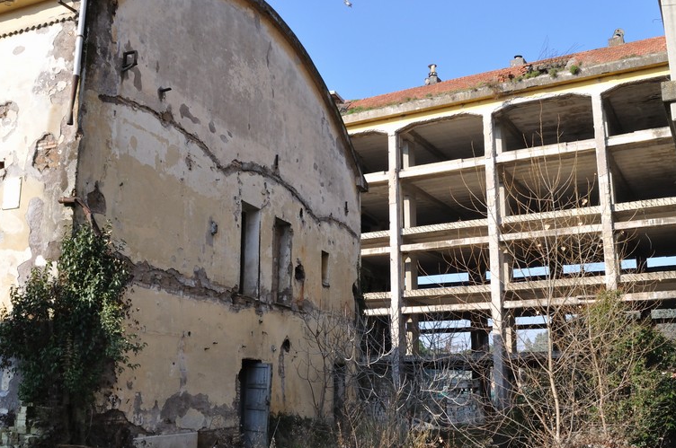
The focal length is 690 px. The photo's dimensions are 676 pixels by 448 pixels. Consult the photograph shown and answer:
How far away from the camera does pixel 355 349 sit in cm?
1567

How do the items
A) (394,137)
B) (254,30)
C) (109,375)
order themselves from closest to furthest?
(109,375) < (254,30) < (394,137)

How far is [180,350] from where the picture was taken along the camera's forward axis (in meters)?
11.3

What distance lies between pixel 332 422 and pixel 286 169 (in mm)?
5987

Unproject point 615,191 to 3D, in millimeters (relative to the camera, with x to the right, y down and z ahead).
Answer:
(10908, -1268, 27246)

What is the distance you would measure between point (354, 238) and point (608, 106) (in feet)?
44.9

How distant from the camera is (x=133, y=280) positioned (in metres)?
10.4

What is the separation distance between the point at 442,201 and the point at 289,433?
20.3 metres

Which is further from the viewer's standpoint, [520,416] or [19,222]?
[520,416]

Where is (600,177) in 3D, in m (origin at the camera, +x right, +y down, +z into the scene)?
(9.64, -1.71, 25.40)

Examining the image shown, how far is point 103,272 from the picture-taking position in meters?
9.53

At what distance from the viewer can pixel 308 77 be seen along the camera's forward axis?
17.6 m

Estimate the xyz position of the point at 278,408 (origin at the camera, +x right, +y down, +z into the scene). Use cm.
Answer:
(-123, 379, 1407)

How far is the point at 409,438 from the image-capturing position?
10121 millimetres

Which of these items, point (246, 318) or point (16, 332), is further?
point (246, 318)

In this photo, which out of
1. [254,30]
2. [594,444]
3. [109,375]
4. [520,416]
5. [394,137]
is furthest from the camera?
[394,137]

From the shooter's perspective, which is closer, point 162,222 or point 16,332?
point 16,332

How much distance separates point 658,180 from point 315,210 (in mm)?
18677

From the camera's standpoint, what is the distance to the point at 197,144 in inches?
492

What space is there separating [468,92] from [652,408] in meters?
16.3

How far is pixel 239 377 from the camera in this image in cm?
1318

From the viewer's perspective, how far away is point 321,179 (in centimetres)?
1764

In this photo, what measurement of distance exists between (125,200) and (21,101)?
2154mm
